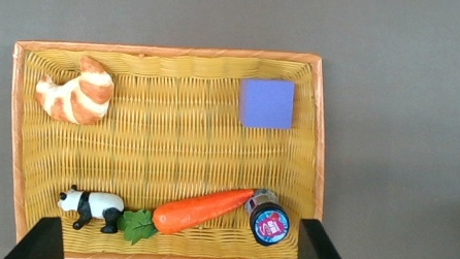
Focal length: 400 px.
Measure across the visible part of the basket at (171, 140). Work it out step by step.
True span ≈ 39.6 cm
Edges: (13, 149), (323, 162)
Span in pixels = √((323 − 13)² + (162 − 149)²) = 310 px
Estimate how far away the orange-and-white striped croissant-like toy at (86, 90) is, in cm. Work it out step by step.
True span ≈ 9.7 cm
Edges: (44, 110), (111, 79)
Span in pixels = √((111 − 44)² + (110 − 79)²) = 74 px
Depth = focal length × true span / span in pixels = 400 × 9.7 / 74 = 52.4 cm
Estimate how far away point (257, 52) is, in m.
0.51
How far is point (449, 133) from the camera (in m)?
0.58
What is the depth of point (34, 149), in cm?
53.6
